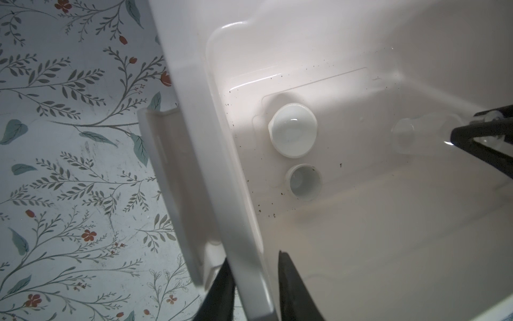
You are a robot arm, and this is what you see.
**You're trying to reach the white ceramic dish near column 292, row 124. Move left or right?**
Right.

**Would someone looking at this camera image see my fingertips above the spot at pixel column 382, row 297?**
Yes.

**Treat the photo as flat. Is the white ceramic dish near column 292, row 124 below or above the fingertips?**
Above.

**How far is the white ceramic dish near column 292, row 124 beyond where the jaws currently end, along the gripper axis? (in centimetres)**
Approx. 17.1cm.

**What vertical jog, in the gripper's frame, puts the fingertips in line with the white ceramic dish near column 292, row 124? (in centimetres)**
Up 2.1cm.

